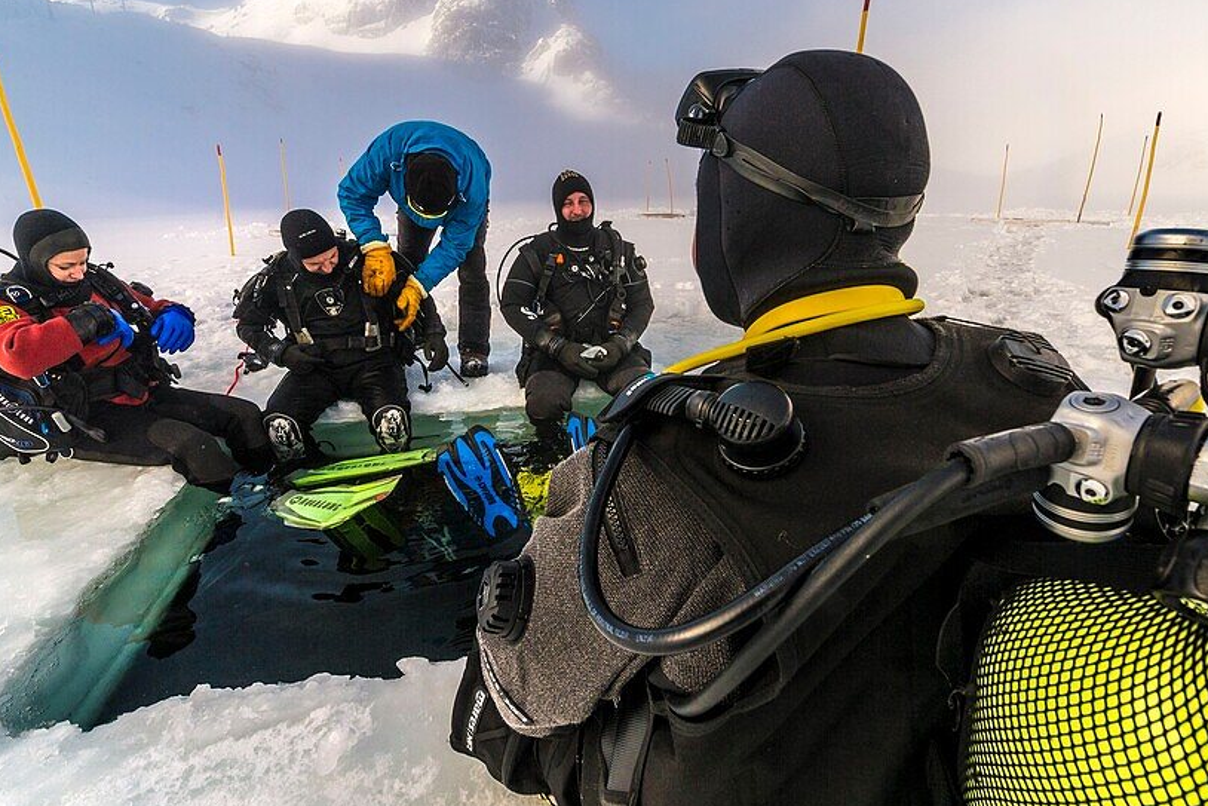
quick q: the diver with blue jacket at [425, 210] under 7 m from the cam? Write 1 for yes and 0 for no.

1

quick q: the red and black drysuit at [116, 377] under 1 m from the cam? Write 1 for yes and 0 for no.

0

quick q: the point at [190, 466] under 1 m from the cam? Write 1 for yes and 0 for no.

0

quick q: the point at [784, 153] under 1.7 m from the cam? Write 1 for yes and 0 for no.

1

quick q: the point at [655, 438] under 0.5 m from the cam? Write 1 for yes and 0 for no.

0

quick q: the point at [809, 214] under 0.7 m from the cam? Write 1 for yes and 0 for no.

0

